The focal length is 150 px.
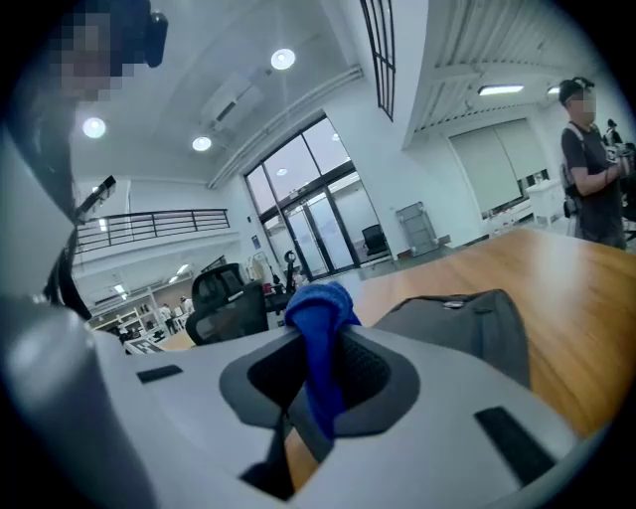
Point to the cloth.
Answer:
(318, 323)

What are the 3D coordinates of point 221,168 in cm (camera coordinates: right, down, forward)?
(-366.6, -302.4, 462.5)

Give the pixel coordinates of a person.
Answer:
(588,170)

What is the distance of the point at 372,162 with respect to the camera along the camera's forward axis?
3285mm

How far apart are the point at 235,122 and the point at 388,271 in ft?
18.980

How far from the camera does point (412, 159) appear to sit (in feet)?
9.362

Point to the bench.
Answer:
(566, 263)

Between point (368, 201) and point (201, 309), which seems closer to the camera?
point (201, 309)

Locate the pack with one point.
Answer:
(467, 319)

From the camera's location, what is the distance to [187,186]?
4.154 meters

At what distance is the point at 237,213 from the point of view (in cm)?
514.9

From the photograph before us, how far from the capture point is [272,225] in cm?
504.4

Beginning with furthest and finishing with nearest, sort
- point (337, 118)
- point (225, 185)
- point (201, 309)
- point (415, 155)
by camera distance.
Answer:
point (225, 185), point (337, 118), point (415, 155), point (201, 309)

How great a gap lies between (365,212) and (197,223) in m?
5.368

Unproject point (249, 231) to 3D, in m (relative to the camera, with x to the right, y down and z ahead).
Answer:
(-2.465, -0.650, 5.038)

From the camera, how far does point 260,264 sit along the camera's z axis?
5.001m

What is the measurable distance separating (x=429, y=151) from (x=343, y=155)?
7.235 feet

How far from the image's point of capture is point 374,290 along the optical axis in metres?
0.709

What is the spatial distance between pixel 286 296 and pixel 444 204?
3.785 meters

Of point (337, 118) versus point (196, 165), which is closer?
point (337, 118)

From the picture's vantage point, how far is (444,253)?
2518 millimetres
